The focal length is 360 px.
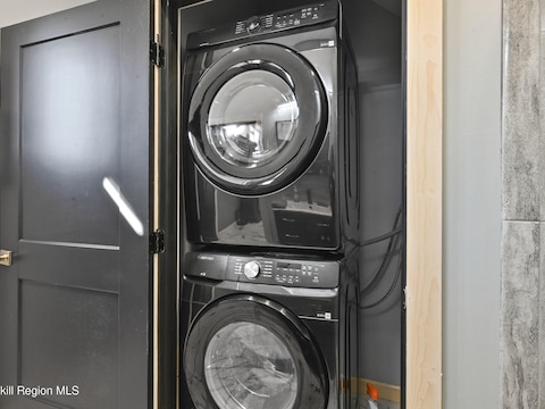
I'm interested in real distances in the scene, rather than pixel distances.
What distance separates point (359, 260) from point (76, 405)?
4.67 feet

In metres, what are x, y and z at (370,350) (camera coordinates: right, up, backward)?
(0.49, -0.72, -1.81)

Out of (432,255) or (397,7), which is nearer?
(432,255)

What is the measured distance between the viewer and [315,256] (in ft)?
4.45

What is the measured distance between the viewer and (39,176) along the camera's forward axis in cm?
168

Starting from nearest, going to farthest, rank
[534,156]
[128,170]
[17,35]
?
[534,156] < [128,170] < [17,35]

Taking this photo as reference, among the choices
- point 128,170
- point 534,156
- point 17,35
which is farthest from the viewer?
point 17,35

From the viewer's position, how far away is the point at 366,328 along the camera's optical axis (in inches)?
71.7

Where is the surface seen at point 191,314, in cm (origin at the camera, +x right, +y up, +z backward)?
(-32, -43, -143)

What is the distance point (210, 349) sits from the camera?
138 centimetres

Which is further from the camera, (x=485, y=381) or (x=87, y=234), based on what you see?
(x=87, y=234)

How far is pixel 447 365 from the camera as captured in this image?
3.30 feet

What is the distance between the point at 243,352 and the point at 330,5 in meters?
1.31

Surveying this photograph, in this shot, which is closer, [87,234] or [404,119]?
[404,119]

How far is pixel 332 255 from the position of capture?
4.40ft

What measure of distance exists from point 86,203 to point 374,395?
148 cm

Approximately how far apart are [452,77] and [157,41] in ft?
3.67

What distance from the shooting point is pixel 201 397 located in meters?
1.39

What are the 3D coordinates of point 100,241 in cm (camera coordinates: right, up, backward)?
(-74, -16, -154)

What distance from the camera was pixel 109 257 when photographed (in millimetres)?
1502

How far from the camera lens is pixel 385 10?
1744mm

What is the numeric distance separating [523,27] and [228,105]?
94 centimetres

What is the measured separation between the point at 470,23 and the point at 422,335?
853 mm
